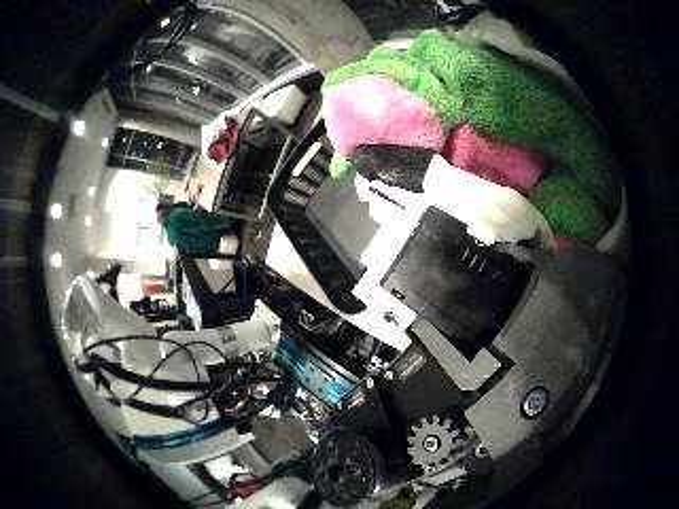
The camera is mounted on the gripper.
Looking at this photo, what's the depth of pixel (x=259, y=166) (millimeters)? 1792 mm.
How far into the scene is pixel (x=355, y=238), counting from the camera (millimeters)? 394 mm.
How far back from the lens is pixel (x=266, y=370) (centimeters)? 44.8 cm.
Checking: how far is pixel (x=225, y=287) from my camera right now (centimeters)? 133.1 cm.
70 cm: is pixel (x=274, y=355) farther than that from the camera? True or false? False.
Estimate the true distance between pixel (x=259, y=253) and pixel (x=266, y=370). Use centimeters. 142.9 cm.
